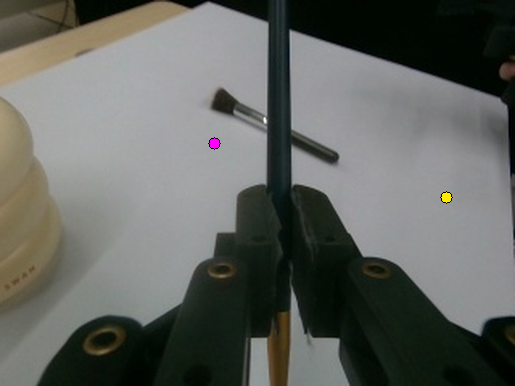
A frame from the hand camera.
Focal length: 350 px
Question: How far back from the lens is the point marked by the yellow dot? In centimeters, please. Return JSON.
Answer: {"value_cm": 33.3}

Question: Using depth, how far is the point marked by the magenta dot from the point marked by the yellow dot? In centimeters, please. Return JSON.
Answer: {"value_cm": 22.4}

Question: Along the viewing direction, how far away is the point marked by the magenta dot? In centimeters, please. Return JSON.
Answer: {"value_cm": 33.0}

